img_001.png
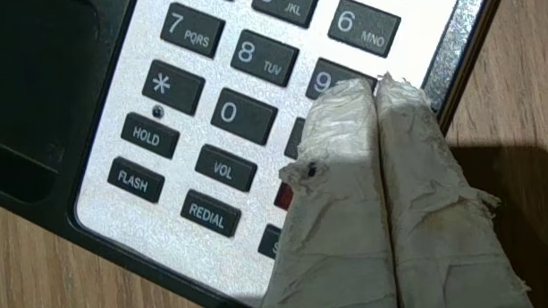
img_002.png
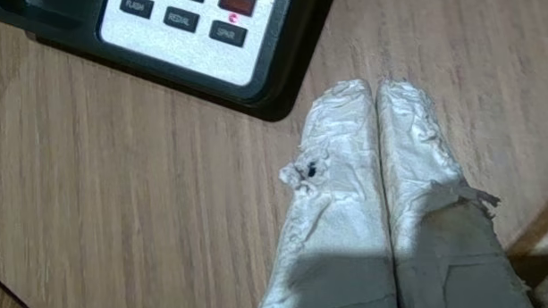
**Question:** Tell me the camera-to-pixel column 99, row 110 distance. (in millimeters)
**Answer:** approximately 282 mm

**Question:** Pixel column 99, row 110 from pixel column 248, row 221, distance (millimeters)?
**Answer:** approximately 93 mm

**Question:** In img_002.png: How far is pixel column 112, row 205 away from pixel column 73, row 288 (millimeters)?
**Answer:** approximately 43 mm

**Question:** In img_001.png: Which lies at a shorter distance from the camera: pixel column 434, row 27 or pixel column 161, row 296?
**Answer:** pixel column 434, row 27

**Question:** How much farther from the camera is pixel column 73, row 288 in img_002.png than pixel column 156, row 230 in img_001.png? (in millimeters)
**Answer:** 121 mm

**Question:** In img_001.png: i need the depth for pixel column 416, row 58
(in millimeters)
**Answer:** approximately 132 mm

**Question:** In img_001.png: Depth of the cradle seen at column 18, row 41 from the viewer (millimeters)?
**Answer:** approximately 172 mm

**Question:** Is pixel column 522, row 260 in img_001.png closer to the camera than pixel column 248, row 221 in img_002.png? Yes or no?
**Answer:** yes

